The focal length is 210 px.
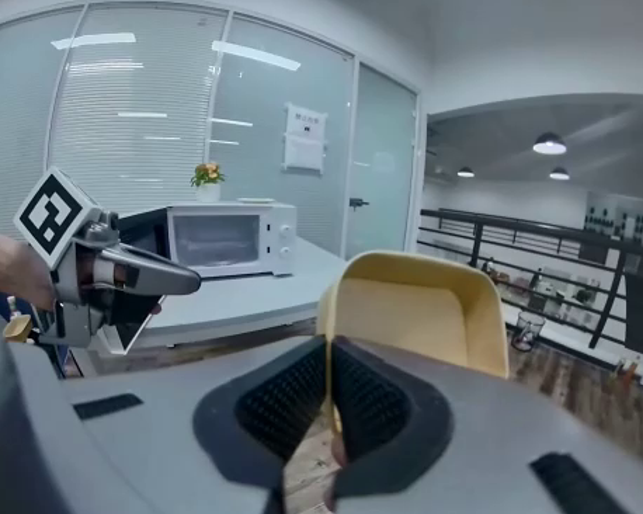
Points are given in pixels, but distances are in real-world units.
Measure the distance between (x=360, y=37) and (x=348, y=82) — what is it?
1.814 ft

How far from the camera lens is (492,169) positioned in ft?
10.870

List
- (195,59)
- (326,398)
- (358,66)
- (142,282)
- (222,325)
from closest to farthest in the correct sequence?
1. (326,398)
2. (142,282)
3. (222,325)
4. (195,59)
5. (358,66)

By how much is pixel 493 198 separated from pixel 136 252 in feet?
17.798

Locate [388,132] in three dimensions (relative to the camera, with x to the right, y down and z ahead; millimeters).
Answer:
(659, -1225, 1814)

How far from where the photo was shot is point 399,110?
5.923 feet

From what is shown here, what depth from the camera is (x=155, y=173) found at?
3.447ft

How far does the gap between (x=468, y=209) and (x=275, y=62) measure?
16.272ft

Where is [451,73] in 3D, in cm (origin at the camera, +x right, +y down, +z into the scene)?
(145.0, -201.7, 159.0)

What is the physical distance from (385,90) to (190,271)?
91.51 inches

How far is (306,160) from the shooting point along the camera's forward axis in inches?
58.76

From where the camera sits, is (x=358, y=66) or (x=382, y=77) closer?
(x=358, y=66)

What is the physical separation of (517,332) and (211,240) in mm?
2182

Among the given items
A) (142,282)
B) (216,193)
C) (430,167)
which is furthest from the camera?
(430,167)

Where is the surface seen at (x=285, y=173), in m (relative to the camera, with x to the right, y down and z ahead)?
(-0.267, -0.603, 1.455)

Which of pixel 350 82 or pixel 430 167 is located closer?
pixel 350 82

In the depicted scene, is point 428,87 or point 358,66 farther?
point 428,87

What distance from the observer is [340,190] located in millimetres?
1718

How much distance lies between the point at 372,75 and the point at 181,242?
2.116m

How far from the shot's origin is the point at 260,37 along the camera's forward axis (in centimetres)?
102.7

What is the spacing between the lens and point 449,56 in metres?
1.531

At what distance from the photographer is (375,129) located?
1.733 meters

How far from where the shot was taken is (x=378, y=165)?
185.5 cm
